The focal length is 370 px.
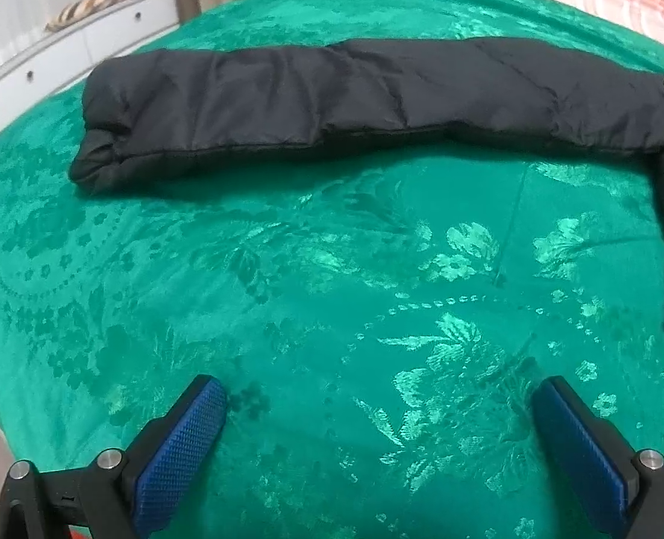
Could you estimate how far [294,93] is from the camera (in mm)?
200

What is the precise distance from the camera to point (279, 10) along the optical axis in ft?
1.507

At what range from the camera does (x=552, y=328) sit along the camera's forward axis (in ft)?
0.403

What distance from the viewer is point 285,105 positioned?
0.192 metres

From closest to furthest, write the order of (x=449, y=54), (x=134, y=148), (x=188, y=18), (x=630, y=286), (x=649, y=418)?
(x=649, y=418) < (x=630, y=286) < (x=134, y=148) < (x=449, y=54) < (x=188, y=18)

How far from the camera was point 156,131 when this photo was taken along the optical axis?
0.184m

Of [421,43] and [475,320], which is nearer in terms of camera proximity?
[475,320]

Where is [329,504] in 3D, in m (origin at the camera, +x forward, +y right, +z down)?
(0.095, -0.003, 0.070)

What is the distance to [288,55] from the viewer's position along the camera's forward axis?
0.234 m

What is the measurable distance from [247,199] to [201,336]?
0.260 ft

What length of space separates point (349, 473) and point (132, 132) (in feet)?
0.709

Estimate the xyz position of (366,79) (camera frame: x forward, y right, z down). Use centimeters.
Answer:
(20.0, 1.8, -11.2)

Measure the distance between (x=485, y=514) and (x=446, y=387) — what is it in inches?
1.76

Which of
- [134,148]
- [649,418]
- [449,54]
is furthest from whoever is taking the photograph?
[449,54]

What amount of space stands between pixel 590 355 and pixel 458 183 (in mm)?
106

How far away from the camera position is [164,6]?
4.663 ft

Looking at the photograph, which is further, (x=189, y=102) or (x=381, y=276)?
(x=189, y=102)

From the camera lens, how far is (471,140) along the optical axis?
191 mm

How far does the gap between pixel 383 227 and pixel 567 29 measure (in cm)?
61.5

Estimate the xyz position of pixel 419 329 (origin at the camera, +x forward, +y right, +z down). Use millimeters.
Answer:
(130, 31, 21)

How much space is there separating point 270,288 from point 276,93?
122mm

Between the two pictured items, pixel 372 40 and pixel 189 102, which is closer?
pixel 189 102

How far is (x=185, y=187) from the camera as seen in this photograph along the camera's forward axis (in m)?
0.197
